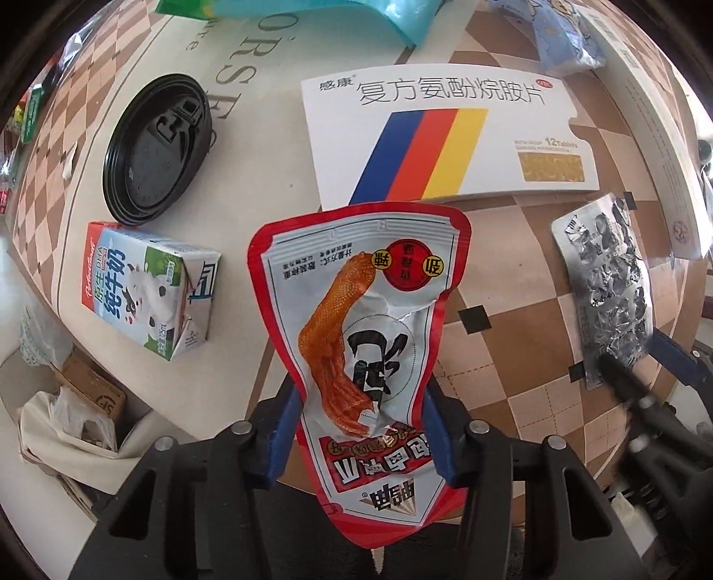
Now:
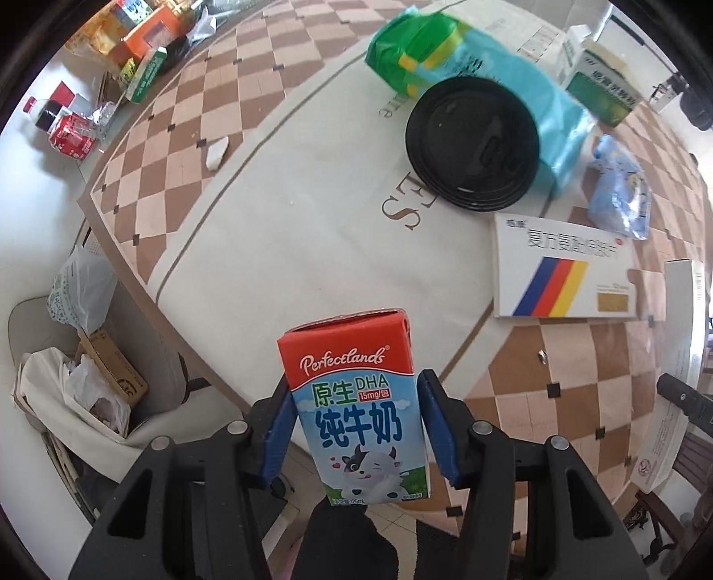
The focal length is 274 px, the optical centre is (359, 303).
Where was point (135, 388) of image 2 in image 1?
[113, 401]
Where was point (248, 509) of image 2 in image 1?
on the gripper
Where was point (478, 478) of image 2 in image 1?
on the gripper
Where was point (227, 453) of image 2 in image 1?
on the gripper
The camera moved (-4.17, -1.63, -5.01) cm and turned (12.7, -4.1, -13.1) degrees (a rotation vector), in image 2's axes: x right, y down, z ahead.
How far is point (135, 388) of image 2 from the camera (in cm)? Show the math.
Match in image 1: (113, 401)
Lens distortion: too large to triangulate
Estimated depth ≈ 45.4 cm
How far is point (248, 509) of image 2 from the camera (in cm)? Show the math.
Match in image 1: it moves with the camera, so can't triangulate
Estimated depth ≈ 4.8 cm
